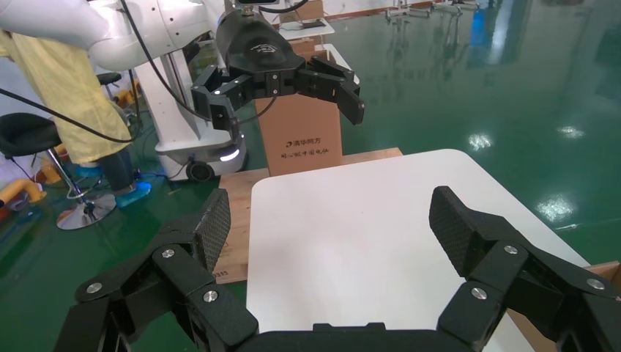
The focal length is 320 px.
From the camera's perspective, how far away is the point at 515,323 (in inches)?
18.24

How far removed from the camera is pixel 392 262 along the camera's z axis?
0.566m

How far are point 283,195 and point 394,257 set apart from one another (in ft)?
0.939

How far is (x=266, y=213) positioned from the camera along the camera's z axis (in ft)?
2.254

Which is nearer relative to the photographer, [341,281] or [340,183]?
[341,281]

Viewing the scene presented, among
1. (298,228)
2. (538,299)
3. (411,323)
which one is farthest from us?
(298,228)

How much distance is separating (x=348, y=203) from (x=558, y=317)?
2.010 feet

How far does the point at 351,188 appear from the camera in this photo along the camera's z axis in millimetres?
751

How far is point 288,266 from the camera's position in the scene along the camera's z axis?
56.5cm

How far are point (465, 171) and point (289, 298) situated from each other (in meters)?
0.545

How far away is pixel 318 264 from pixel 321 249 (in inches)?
1.39

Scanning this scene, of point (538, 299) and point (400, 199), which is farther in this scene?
point (400, 199)

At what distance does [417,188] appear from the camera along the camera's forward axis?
2.441 feet

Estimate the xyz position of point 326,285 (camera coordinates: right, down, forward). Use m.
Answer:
(0.024, 0.176, 0.529)

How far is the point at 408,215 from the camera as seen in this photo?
66.8cm

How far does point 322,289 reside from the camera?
0.524 metres

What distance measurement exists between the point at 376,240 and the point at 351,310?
161 millimetres

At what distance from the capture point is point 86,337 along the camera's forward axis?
70 millimetres

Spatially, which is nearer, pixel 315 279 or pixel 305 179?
pixel 315 279

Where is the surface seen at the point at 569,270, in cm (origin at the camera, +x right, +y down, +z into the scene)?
(7.3, 2.6, 9.0)

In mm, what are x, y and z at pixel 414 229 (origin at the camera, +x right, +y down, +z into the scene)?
(203, 100, 632)

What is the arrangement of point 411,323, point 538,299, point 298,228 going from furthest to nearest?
1. point 298,228
2. point 411,323
3. point 538,299

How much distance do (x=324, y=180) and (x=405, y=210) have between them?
204 millimetres
